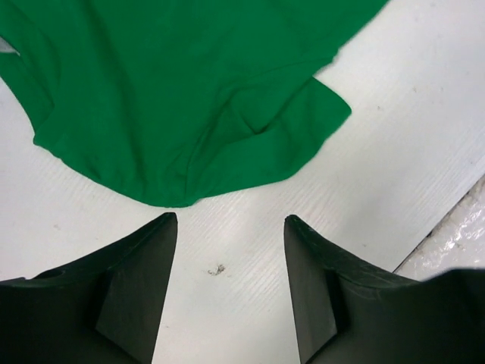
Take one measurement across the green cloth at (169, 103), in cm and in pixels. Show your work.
Physical span ≈ 29.3 cm
Edge pixels: (21, 103), (345, 103)
Span in the image = 345 - 21 = 324 px
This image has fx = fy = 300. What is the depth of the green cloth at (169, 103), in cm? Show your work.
Distance from the camera = focal length * physical span / span in the image = 300 * 29.3 / 324 = 27.1 cm
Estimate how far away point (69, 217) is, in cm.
28.3
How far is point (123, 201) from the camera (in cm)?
28.1
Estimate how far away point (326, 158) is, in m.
0.28
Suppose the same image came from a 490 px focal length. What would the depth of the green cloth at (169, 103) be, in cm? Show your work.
Distance from the camera = focal length * physical span / span in the image = 490 * 29.3 / 324 = 44.3 cm
